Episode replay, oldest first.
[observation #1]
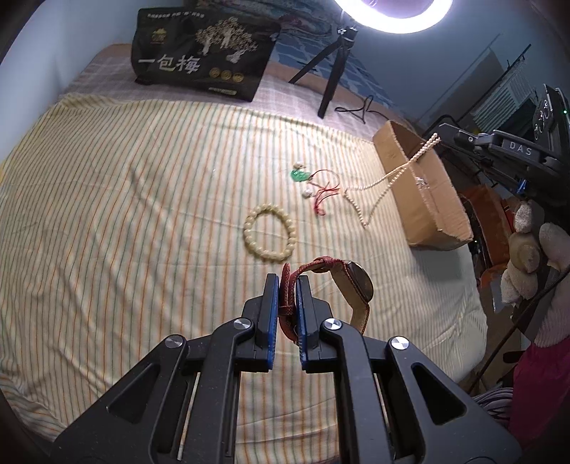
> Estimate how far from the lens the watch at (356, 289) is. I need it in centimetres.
13.1
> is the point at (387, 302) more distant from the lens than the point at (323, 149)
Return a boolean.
false
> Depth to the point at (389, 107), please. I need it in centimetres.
68.3
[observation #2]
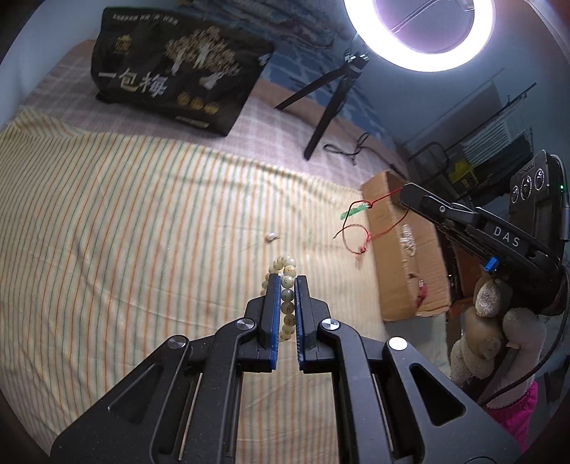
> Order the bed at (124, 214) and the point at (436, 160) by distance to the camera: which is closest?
bed at (124, 214)
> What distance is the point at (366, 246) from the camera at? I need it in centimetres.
34.1
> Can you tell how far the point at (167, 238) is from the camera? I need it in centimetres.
19.1
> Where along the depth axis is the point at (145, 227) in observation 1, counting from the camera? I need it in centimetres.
18.2
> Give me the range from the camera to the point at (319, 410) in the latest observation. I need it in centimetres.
18.7
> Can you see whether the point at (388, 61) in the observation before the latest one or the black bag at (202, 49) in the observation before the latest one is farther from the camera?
point at (388, 61) in the observation before the latest one
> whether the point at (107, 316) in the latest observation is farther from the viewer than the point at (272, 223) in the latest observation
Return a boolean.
false
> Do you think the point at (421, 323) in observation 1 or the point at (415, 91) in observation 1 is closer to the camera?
point at (421, 323) in observation 1
